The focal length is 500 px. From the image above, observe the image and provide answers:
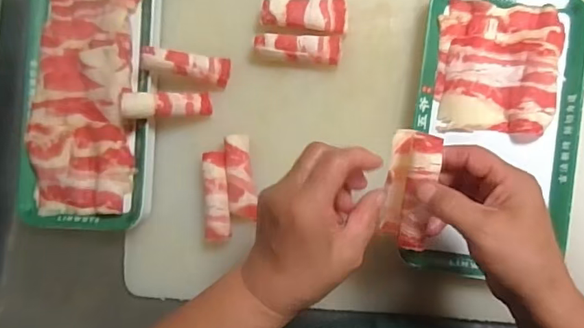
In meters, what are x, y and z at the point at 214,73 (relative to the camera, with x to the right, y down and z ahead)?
(-0.070, -0.082, 0.472)

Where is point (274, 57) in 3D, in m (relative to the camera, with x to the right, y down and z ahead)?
(-0.016, -0.097, 0.466)

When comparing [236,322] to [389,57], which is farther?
[389,57]

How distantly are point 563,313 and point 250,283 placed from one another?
7.63 inches

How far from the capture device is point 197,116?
18.75 inches

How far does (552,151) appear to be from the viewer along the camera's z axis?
413 millimetres

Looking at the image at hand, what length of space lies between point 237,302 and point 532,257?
0.611ft

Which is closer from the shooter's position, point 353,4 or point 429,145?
point 429,145

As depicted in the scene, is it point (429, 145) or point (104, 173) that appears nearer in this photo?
point (429, 145)

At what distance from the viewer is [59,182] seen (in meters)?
0.490

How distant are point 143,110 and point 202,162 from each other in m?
0.069

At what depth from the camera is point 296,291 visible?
312mm

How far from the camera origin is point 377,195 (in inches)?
13.32

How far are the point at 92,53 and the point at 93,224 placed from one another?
15.8 centimetres

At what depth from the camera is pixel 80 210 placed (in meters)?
0.486

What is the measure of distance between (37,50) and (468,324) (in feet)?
1.615

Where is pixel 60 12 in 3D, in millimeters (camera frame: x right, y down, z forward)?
(-228, -149, 523)

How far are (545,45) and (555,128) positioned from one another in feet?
0.229

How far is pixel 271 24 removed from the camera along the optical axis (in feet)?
1.538

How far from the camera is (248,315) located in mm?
320

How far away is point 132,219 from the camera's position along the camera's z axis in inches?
18.57

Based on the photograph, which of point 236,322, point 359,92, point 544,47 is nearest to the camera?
point 236,322

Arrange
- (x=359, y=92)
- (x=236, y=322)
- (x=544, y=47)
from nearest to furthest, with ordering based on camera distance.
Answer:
(x=236, y=322), (x=544, y=47), (x=359, y=92)
